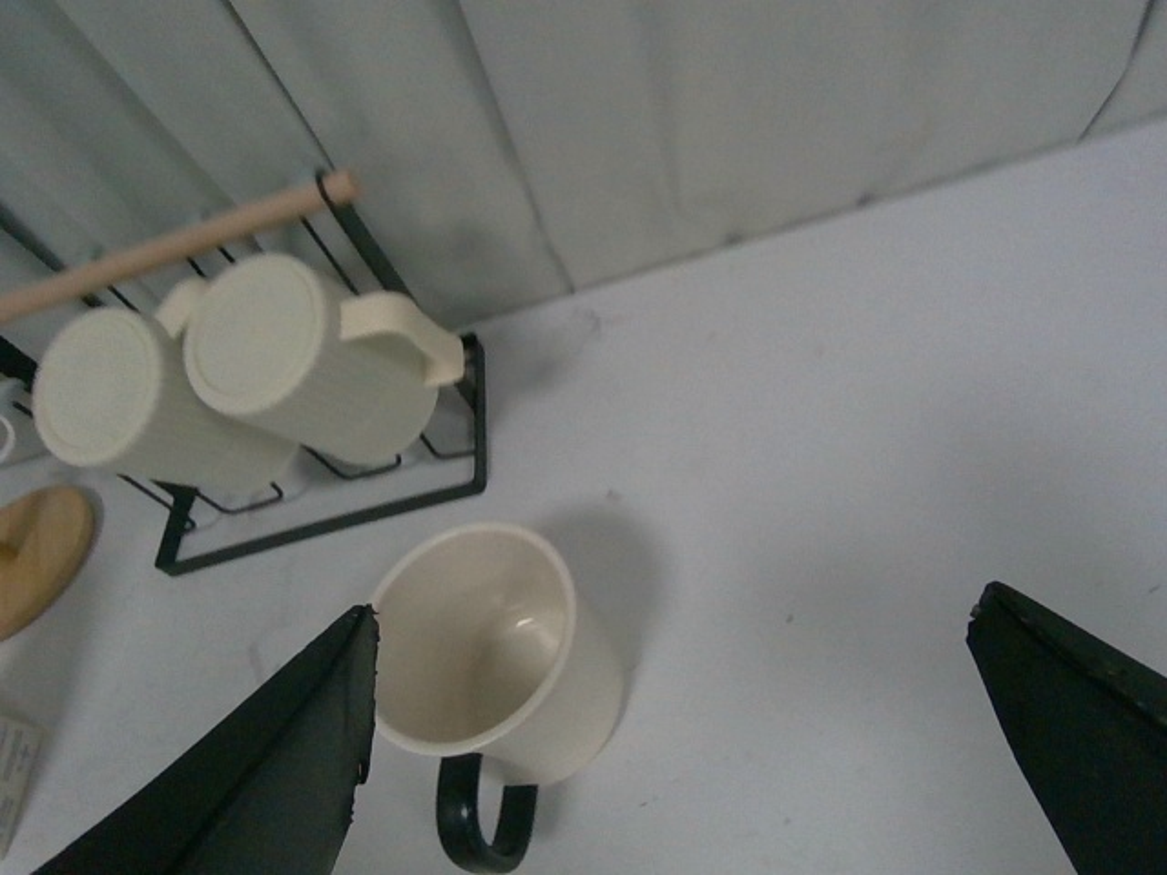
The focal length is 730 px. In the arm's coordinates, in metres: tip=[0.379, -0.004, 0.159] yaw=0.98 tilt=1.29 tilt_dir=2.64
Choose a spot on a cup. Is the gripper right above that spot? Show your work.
Cup: pixel (500, 675)
Spot straight below the gripper: below the image
Gap right in the image ≈ -0.121 m
Gap up in the image ≈ 0.112 m
Image right, in the arm's axes = (cos(yaw), sin(yaw)) = (cos(0.98), sin(0.98)) = (0.557, 0.830)
Image up, in the arm's axes = (-sin(yaw), cos(yaw)) = (-0.830, 0.557)
Move = gap right × image right + gap up × image up = -0.121 × (0.557, 0.830) + 0.112 × (-0.830, 0.557) = (-0.160, -0.038) m
Target = tip + move = (0.379, -0.004) + (-0.160, -0.038) = (0.219, -0.042) m
Length of the move = √((-0.160)² + (-0.038)²) = 0.164 m
Lined up (within 0.02 m)? 0.164 ≥ 0.02, so no
